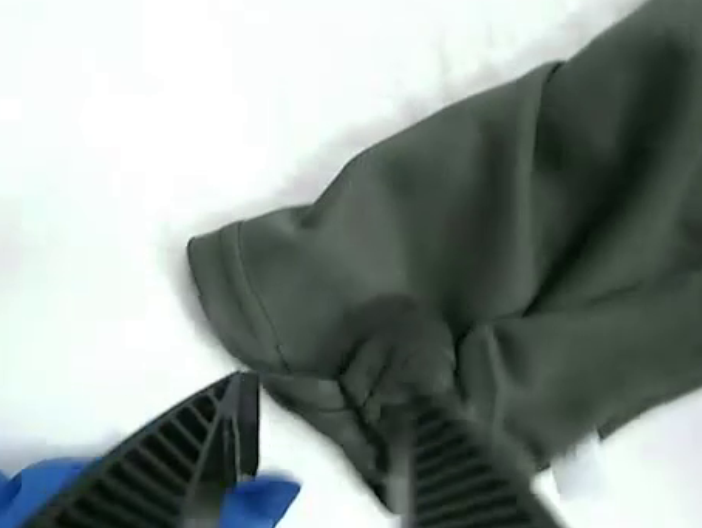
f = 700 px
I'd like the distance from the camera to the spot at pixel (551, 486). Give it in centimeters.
24.7 cm
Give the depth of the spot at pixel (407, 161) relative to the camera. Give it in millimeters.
216 mm
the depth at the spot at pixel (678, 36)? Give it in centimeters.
20.2 cm
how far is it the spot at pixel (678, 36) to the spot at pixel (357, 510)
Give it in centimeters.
17.7 cm
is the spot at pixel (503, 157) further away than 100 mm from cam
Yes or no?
yes
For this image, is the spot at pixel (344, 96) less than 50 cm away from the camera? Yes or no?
yes
